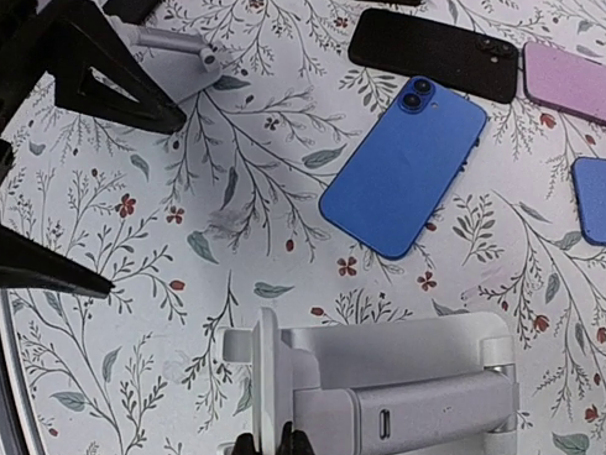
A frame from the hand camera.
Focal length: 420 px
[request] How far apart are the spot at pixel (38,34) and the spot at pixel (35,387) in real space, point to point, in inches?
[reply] Around 10.5 in
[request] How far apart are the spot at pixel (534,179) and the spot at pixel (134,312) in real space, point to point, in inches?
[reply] Around 12.4 in
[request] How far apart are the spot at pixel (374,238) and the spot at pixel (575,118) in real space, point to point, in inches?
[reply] Around 8.4 in
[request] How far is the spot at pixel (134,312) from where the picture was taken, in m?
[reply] Around 0.283 m
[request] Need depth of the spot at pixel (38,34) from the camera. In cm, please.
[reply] Around 13.8 cm
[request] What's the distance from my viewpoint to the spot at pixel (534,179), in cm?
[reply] Around 28.8 cm
